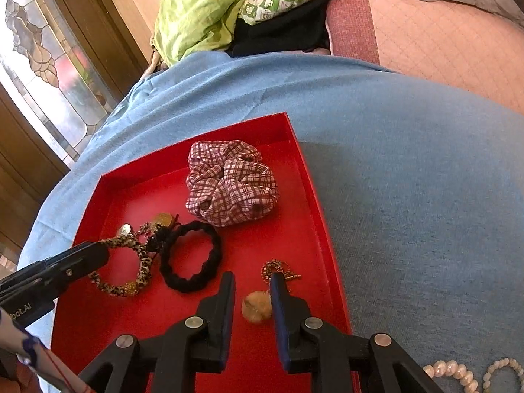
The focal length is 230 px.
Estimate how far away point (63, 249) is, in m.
0.247
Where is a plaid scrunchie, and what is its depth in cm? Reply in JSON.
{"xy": [232, 181], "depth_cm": 16.1}
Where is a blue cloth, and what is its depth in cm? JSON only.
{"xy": [440, 186], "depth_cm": 14.5}
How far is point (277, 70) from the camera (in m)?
0.340
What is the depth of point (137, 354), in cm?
6.2
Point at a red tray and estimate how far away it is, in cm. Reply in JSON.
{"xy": [321, 223], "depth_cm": 12.9}
